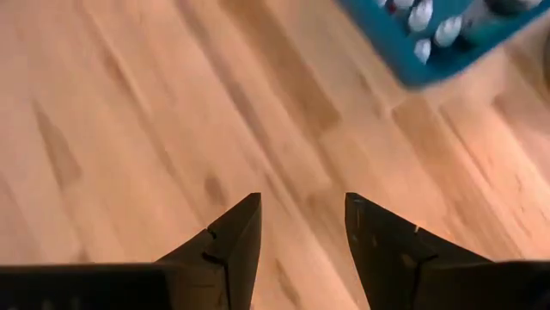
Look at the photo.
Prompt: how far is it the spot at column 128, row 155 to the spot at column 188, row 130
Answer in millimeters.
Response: around 74 millimeters

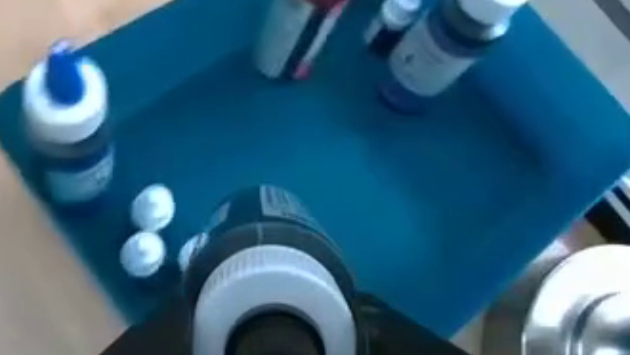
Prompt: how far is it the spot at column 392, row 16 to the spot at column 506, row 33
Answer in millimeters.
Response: around 60 millimeters

